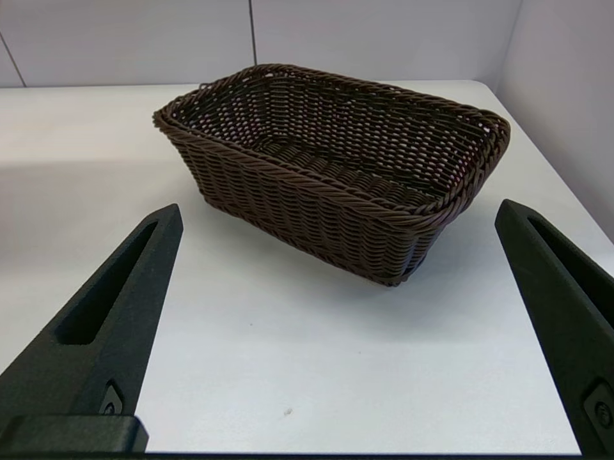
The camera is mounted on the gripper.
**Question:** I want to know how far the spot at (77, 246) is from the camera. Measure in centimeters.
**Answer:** Maybe 39.8 centimeters.

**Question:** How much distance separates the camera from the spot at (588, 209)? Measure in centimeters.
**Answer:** Roughly 47.0 centimeters.

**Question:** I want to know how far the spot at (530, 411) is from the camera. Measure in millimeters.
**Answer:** That's 265 millimeters.

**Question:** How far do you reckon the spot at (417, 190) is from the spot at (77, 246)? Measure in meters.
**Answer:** Approximately 0.350 meters.

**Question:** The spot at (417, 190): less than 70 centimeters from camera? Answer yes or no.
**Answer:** yes

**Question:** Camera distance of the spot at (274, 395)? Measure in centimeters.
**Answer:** Around 27.7 centimeters.

